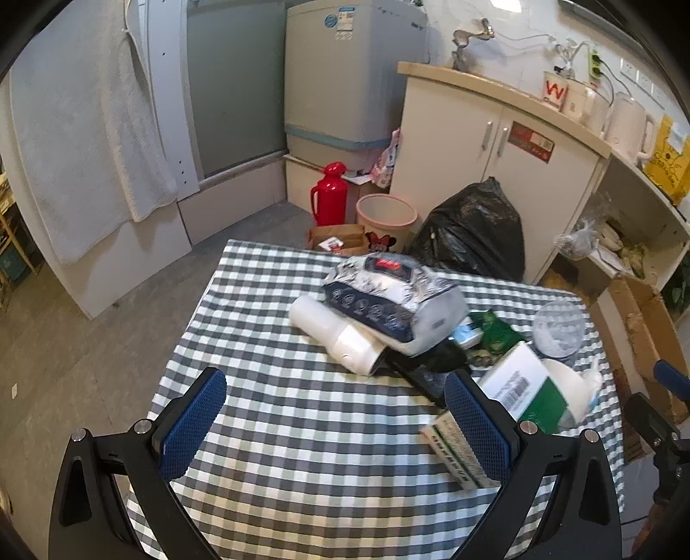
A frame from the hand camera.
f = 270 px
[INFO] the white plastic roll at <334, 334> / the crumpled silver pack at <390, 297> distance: 0.058 m.
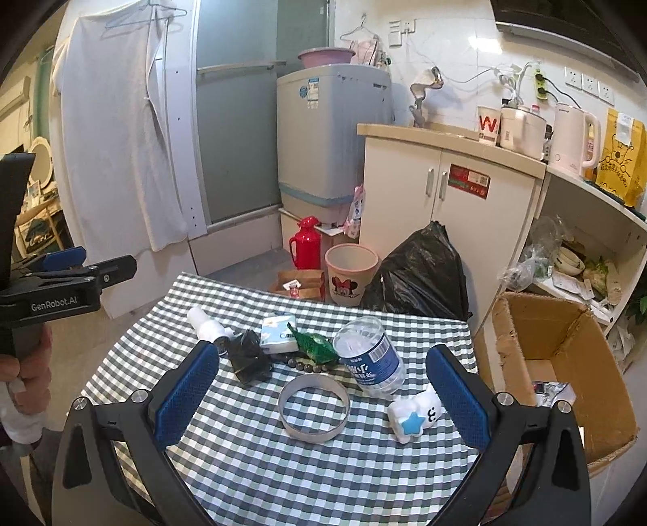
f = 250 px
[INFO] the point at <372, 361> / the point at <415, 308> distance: 0.608 m.
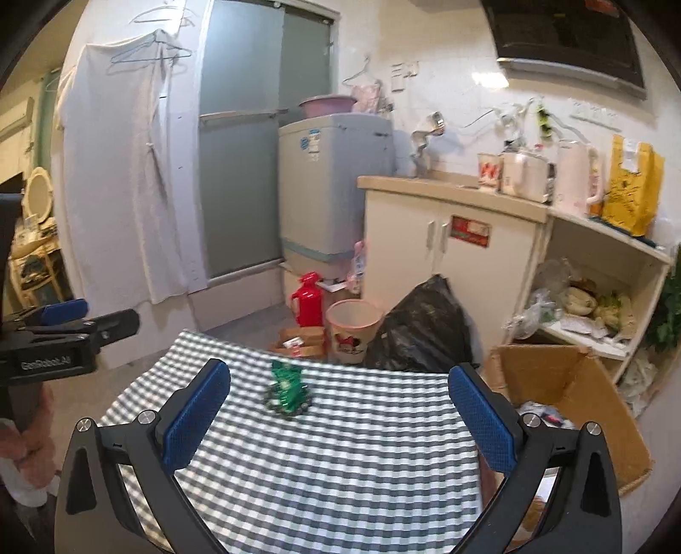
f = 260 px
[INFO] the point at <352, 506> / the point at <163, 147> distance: 1.342 m.
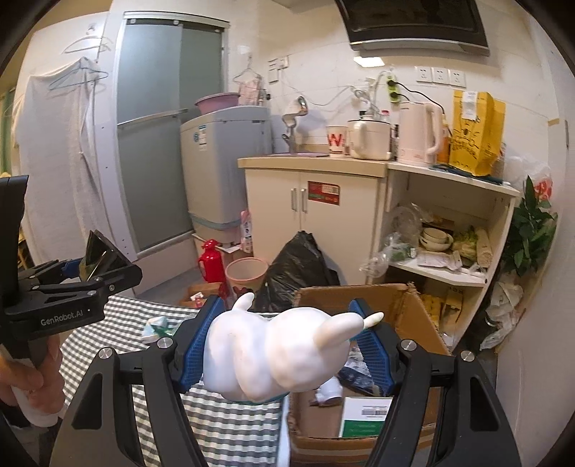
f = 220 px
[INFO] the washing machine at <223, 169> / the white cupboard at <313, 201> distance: 0.535 m.
